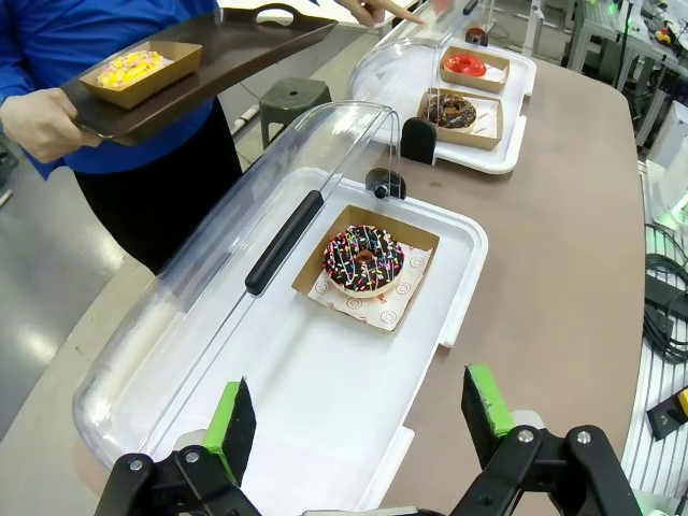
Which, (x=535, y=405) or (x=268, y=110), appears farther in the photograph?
(x=268, y=110)

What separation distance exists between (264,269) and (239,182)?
0.451 ft

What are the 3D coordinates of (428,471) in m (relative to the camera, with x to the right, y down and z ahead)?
(0.086, 0.211, 0.351)

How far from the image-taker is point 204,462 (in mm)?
88

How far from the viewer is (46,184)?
6.722 ft

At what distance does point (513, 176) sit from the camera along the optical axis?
56.8 cm

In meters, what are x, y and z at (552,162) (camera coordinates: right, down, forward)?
(0.356, -0.172, 0.585)

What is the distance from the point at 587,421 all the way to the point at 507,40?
311.5cm

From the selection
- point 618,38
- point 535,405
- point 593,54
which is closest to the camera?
point 535,405

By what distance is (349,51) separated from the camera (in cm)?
241.8

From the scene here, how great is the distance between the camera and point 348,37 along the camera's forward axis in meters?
2.642

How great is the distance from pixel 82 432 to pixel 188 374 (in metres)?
0.113

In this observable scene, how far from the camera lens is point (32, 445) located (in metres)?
1.156

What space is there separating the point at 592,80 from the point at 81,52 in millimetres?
1068

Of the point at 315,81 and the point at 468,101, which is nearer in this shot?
the point at 468,101

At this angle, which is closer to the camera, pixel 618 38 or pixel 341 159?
pixel 341 159

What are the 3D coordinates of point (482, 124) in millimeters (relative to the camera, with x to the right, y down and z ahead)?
(247, -248, 635)

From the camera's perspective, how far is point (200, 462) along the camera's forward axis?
0.088m

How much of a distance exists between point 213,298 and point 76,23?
0.459 m

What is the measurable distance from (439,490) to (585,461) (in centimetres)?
32.1

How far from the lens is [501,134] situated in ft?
1.951

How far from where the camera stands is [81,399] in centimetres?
24.4

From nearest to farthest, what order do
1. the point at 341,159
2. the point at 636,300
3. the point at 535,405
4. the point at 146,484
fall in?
the point at 146,484 < the point at 341,159 < the point at 535,405 < the point at 636,300
